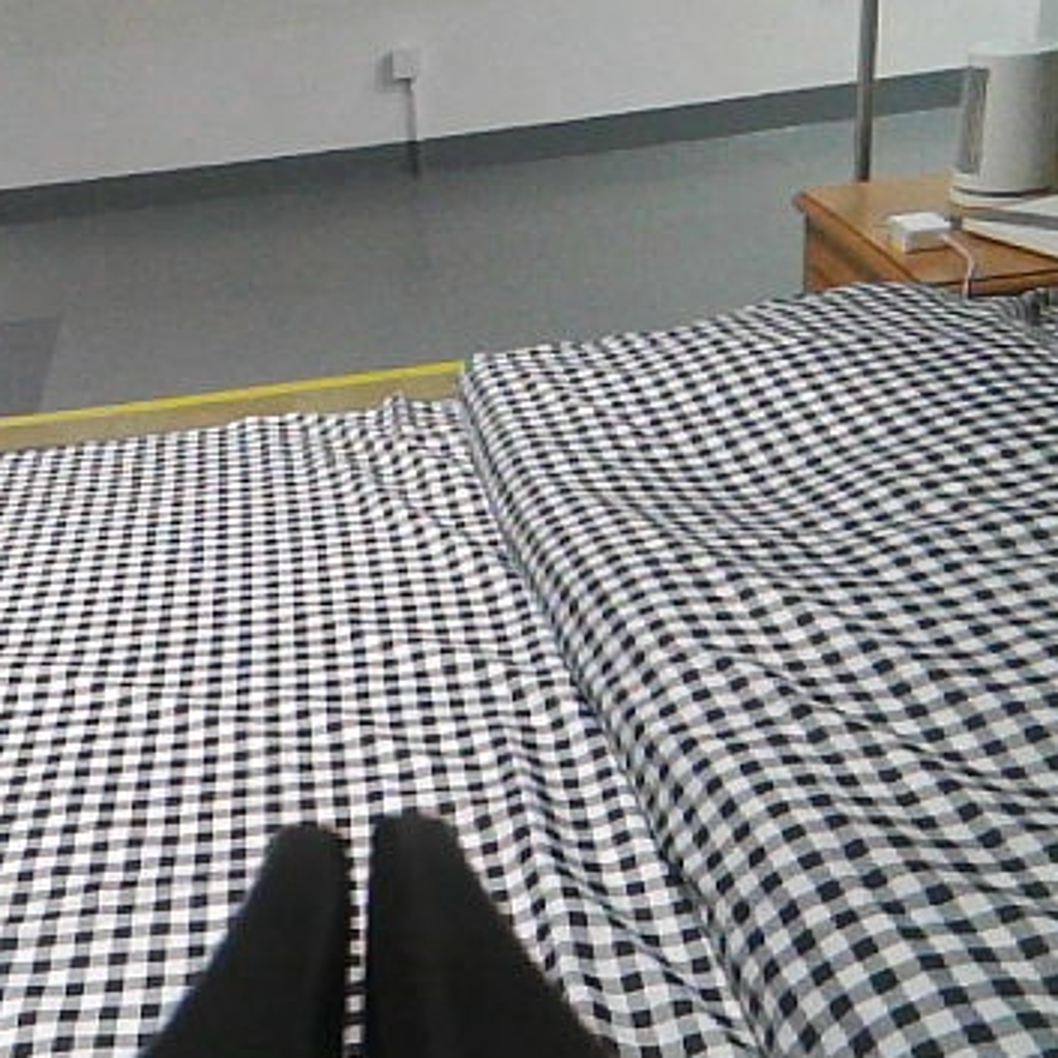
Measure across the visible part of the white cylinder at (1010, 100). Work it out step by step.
True span ≈ 17.7 cm
Opposite edges: (1005, 194), (1014, 45)
Span in pixels = sqrt((1014 - 1005)^2 + (194 - 45)^2) = 149 px
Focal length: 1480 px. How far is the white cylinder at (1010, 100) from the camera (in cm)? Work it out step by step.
Distance = focal length * true span / span in pixels = 1480 * 17.7 / 149 = 175.8 cm
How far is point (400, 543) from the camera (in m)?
1.210
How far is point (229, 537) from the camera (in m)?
1.258
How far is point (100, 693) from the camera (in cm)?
104.2
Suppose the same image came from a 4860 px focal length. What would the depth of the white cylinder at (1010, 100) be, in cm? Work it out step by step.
Distance = focal length * true span / span in pixels = 4860 * 17.7 / 149 = 577.3 cm
